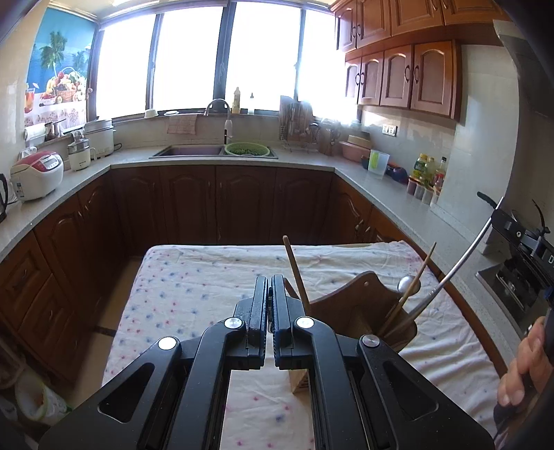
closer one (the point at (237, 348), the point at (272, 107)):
point at (237, 348)
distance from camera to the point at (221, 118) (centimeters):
150
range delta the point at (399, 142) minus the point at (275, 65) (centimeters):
-21
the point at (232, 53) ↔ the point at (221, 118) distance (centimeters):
67
